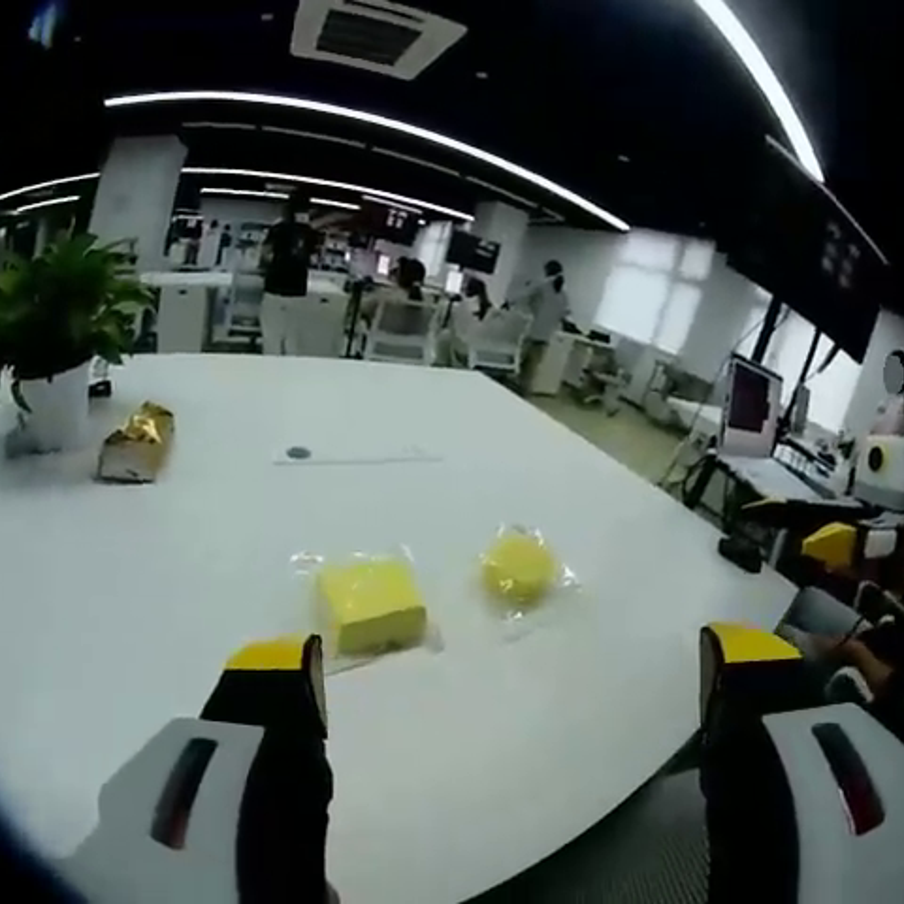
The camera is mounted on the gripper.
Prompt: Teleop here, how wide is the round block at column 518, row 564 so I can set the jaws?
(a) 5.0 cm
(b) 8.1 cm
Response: b

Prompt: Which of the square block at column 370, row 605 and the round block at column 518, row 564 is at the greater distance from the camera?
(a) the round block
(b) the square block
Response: a

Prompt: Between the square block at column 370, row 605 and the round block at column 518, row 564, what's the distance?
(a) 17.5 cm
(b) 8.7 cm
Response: a

